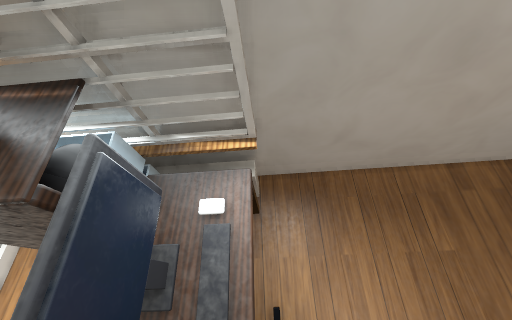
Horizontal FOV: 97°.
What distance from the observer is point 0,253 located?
2.059m

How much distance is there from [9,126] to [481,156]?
329.2 cm

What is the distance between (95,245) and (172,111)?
926 mm

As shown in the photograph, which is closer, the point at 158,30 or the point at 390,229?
the point at 158,30

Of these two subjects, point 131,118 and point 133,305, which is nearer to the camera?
point 133,305

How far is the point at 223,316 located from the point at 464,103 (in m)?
1.916

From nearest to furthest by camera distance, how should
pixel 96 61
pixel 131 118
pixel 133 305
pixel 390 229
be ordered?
1. pixel 133 305
2. pixel 96 61
3. pixel 131 118
4. pixel 390 229

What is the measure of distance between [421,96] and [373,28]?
0.655m

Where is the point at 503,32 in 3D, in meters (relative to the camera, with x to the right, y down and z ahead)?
(1.143, -0.589, 1.053)

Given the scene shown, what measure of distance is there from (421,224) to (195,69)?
2.170 metres

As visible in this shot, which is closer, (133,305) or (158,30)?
(133,305)

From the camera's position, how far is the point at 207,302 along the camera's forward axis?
116.0cm

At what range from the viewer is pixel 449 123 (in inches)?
65.04

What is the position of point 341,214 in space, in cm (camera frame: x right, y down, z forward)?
(77.6, 49.5, 207.0)

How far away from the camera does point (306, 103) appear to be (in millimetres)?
1427

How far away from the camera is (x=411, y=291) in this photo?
174.4 cm

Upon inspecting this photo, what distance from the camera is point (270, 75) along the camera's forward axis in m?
1.229

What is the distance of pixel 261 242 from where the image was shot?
6.613 ft

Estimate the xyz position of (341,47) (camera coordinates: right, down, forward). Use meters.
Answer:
(0.411, -0.541, 1.096)

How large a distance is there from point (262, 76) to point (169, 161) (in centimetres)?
121.8

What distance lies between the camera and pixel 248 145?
148.2 centimetres

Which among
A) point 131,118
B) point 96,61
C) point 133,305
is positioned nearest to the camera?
point 133,305

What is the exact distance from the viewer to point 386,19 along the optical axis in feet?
3.233
